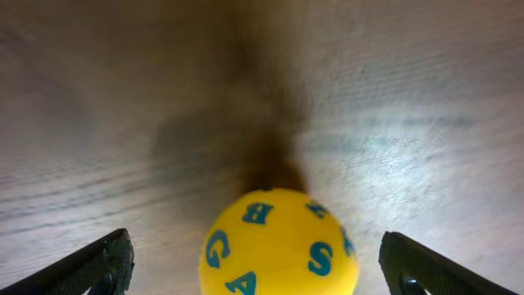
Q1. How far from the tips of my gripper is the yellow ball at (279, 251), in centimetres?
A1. approximately 0.9 centimetres

